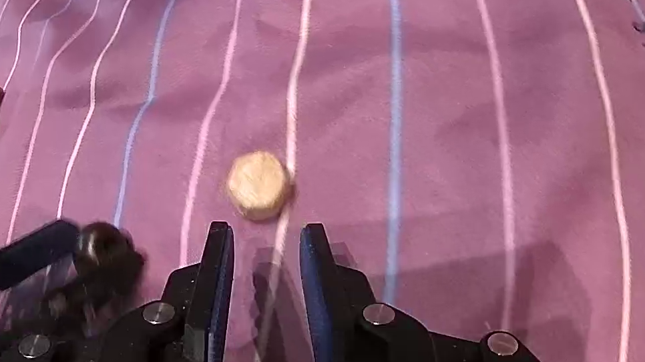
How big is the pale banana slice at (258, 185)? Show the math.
Real size ≈ 2.5 cm
Opposite edges: (236, 208), (282, 162)
Size in pixels = √((282 - 236)² + (208 - 162)²) = 65 px
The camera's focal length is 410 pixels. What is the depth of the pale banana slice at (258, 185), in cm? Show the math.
Distance = focal length · real size / size in pixels = 410 · 2.5 / 65 = 15.8 cm
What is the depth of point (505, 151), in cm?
13.2
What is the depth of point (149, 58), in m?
0.22
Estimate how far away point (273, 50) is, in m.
0.19
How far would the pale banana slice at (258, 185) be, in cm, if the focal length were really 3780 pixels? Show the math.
Distance = focal length · real size / size in pixels = 3780 · 2.5 / 65 = 145.4 cm
